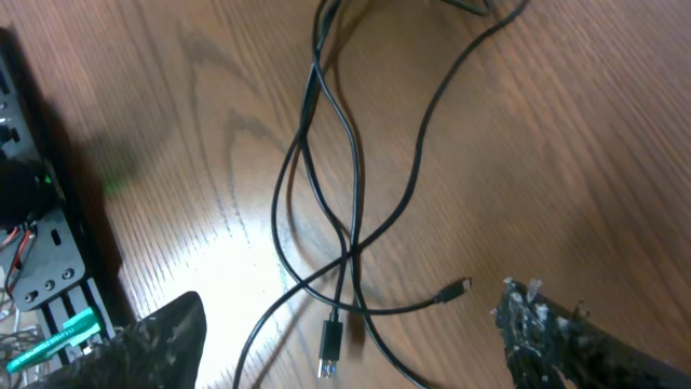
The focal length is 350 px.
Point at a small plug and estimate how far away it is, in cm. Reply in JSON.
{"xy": [455, 291], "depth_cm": 28.7}
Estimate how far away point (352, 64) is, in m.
0.329
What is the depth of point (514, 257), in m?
0.287
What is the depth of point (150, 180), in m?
0.334
